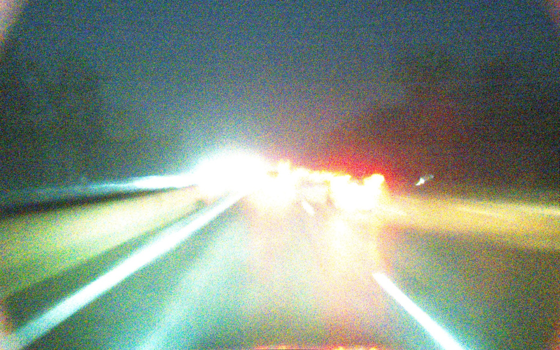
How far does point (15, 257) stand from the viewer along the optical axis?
6156 millimetres

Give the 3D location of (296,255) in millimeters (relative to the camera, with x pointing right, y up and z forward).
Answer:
(220, -1499, 8890)

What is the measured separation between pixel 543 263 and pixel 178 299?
20.7 ft

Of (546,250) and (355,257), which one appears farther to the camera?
(546,250)

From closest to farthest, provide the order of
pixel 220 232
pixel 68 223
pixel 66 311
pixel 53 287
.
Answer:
pixel 66 311, pixel 53 287, pixel 68 223, pixel 220 232

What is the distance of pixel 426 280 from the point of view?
6894mm

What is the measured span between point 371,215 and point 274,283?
460 inches

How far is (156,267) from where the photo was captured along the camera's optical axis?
7556 mm

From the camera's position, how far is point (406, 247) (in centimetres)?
997

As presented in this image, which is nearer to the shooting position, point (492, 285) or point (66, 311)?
point (66, 311)

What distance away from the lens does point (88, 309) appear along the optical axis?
210 inches

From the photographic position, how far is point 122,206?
35.2ft

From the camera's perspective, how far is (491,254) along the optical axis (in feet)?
30.1

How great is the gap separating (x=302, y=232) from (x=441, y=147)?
221 ft

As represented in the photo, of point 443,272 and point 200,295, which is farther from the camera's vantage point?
point 443,272

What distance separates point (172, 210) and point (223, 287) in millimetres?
9766

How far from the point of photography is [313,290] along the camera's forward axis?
619 centimetres

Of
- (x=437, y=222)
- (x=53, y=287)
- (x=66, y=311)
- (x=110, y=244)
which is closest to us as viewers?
(x=66, y=311)

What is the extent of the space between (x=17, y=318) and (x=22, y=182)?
58.2 meters

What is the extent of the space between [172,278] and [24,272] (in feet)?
6.34

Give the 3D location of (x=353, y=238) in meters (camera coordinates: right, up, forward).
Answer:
(1.66, -1.52, 11.25)

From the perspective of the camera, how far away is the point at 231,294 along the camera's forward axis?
5.90 metres

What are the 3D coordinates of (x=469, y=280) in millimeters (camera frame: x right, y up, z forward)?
(2690, -1506, 6852)
